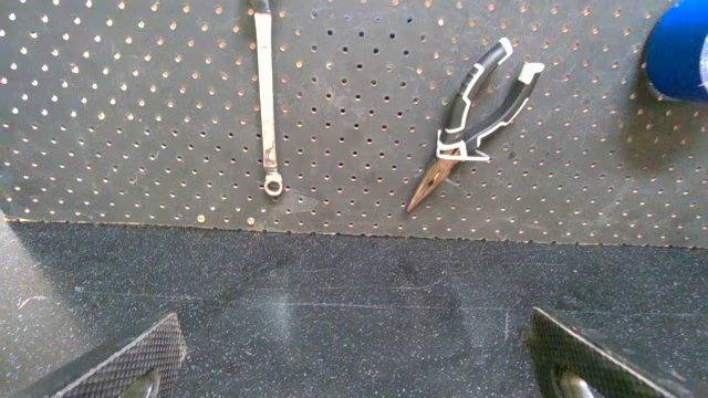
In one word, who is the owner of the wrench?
Unknown
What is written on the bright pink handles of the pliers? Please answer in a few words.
The handles are black and white, not pink.
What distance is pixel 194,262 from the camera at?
33.8 cm
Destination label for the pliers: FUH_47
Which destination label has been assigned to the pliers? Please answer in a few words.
FUH_47
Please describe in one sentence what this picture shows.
A wrench and a pair of pliers lie on a grey perforated board beside a dark speckled surface, with part of a blue object at the upper right and two textured gripper fingers at the bottom.
